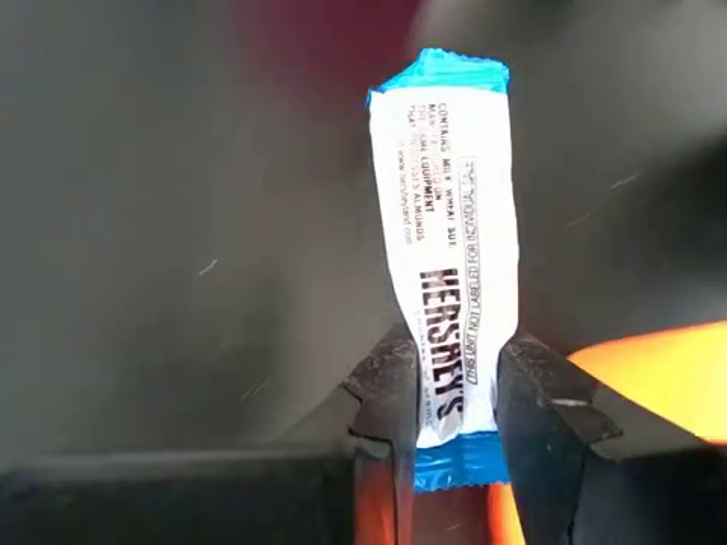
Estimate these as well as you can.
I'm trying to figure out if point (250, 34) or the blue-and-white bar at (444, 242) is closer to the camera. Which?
the blue-and-white bar at (444, 242)
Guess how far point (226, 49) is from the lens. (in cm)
~23.8 centimetres
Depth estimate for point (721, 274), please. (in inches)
~12.2 inches
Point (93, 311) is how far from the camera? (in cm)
~20.6 centimetres
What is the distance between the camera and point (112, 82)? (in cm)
~22.2 centimetres
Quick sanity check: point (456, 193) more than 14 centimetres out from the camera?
no
